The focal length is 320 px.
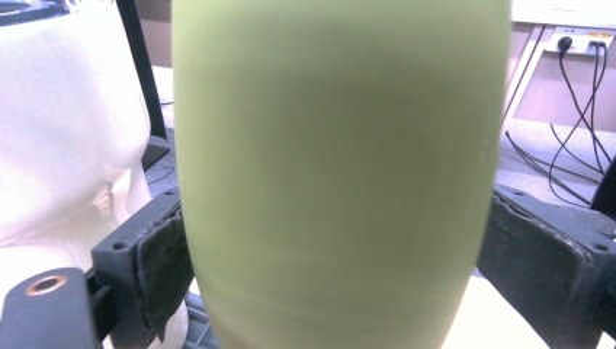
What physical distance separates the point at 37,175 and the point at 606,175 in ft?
4.639

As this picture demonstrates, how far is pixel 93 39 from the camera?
0.089 m

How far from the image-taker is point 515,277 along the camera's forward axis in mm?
77

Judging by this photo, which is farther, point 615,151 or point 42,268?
point 615,151

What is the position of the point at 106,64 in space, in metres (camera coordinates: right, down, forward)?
(-0.061, -0.033, 0.095)

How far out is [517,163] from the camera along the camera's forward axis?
5.133 feet

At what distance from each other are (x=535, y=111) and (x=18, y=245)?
1.510 meters

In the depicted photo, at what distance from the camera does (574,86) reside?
1124mm

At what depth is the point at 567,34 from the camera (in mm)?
1054

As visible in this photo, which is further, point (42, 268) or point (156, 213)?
point (42, 268)

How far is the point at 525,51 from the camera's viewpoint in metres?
1.124

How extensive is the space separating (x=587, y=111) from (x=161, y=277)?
1.537 meters

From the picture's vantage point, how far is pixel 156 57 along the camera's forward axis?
1493mm

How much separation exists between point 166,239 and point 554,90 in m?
1.472

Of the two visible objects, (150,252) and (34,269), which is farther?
(34,269)

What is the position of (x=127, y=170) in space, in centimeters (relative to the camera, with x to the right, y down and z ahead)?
(-6.5, -0.1, 11.4)

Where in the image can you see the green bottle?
[342, 175]

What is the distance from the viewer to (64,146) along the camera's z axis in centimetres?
8.8
